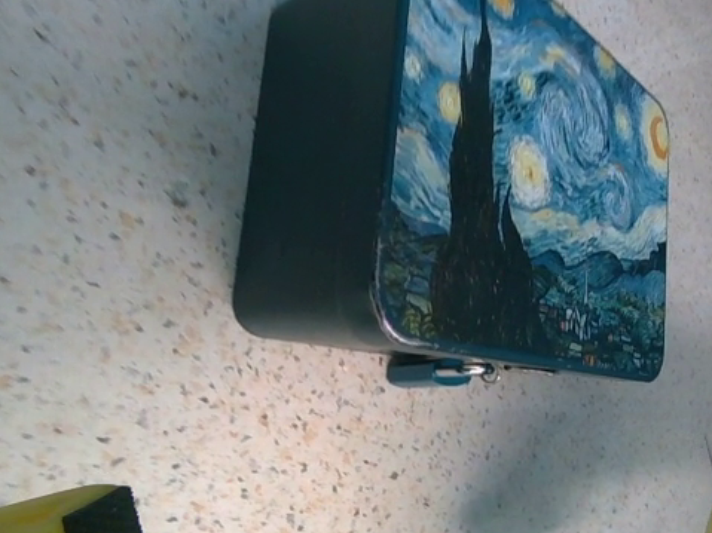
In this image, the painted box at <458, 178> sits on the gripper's right.
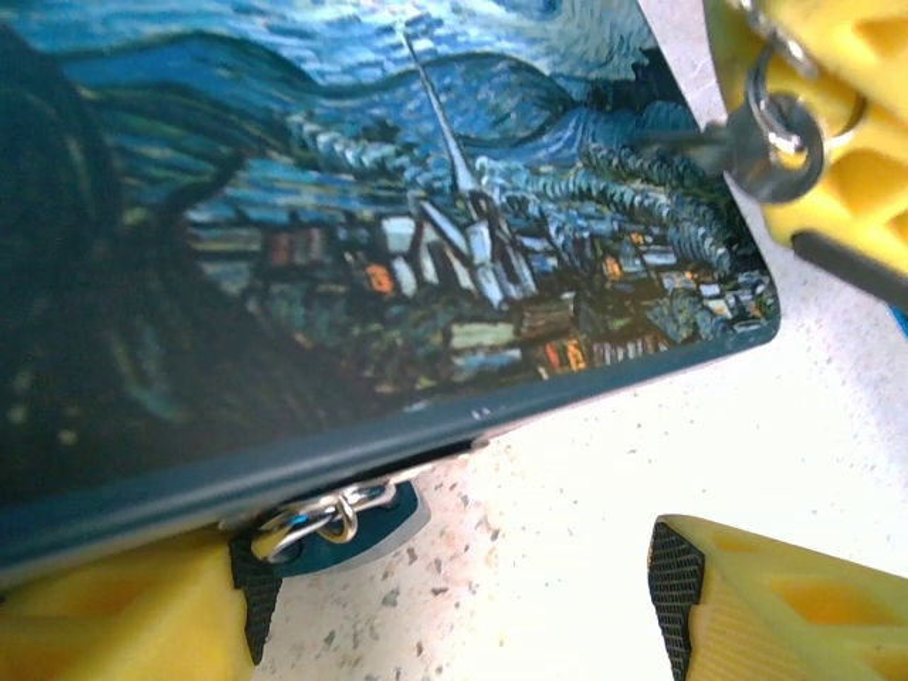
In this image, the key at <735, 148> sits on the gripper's right.
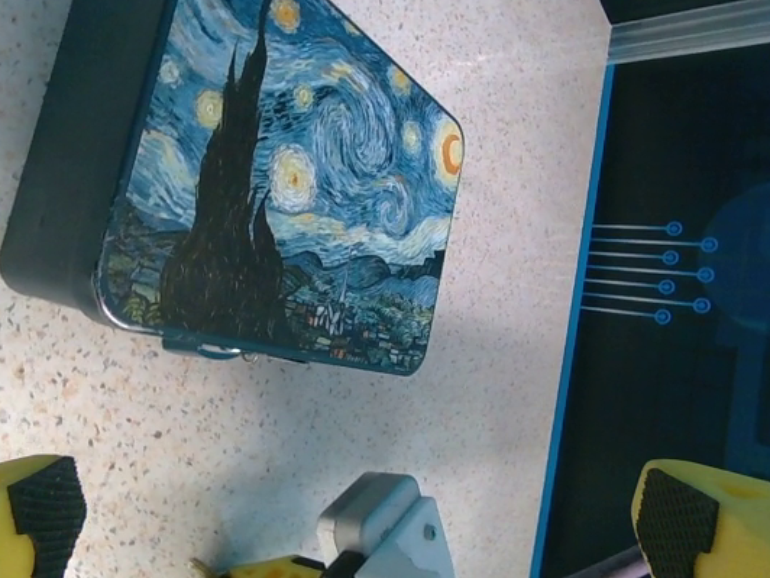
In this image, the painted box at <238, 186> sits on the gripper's left.
